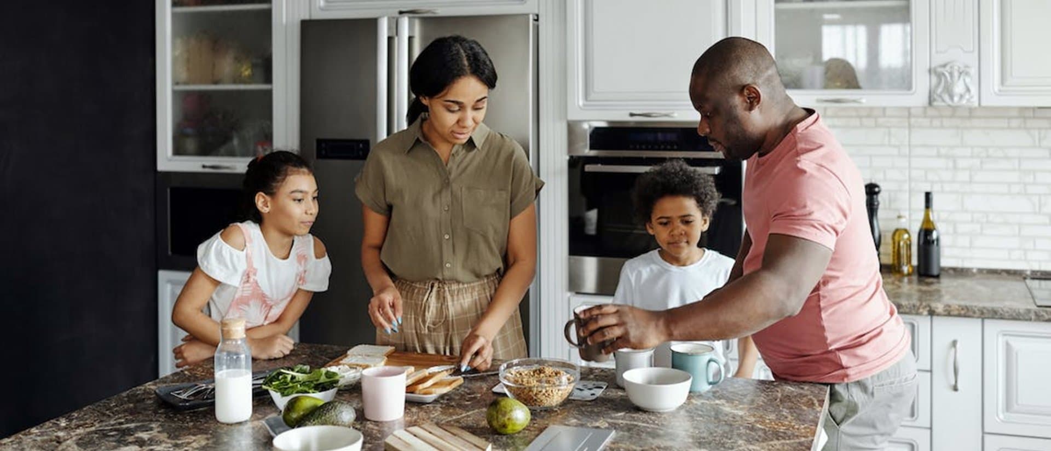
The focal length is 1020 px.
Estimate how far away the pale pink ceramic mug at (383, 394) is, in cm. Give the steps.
Endpoints: (383, 365), (383, 422)
Physical span: about 10.1 cm
Span in pixels = 422 - 365 = 57 px
Distance = focal length * physical span / span in pixels = 1020 * 10.1 / 57 = 180.7 cm
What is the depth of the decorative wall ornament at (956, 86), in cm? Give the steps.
Endpoints: (929, 89), (976, 89)
Physical span: about 14.5 cm
Span in pixels = 976 - 929 = 47 px
Distance = focal length * physical span / span in pixels = 1020 * 14.5 / 47 = 314.7 cm
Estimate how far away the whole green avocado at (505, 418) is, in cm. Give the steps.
Endpoints: (485, 415), (531, 415)
Physical span: about 7.7 cm
Span in pixels = 531 - 485 = 46 px
Distance = focal length * physical span / span in pixels = 1020 * 7.7 / 46 = 170.7 cm
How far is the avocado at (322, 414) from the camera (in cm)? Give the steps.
Endpoints: (299, 420), (356, 419)
Physical span: about 9.5 cm
Span in pixels = sqrt((356 - 299)^2 + (420 - 419)^2) = 57 px
Distance = focal length * physical span / span in pixels = 1020 * 9.5 / 57 = 170.0 cm
